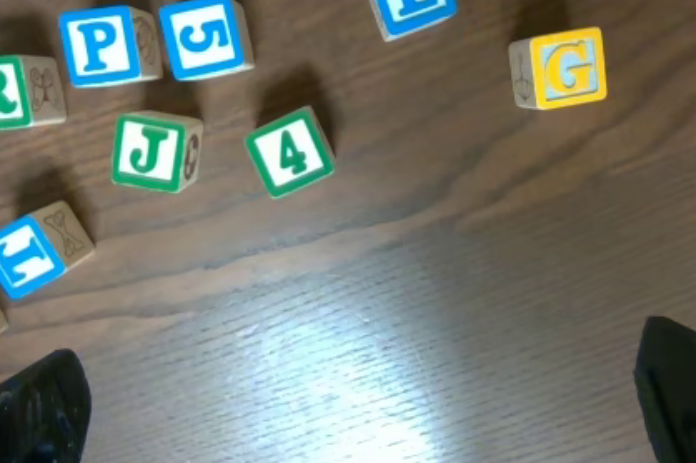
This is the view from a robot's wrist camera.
**If the green-faced cube at 10,92 were pushed to the left in the image, would it end up nearer the photo's centre?**
no

**Suppose the image is cut in two down the middle and only the left piece is saved. Is the green-faced cube at 10,92 in the saved piece?**
yes

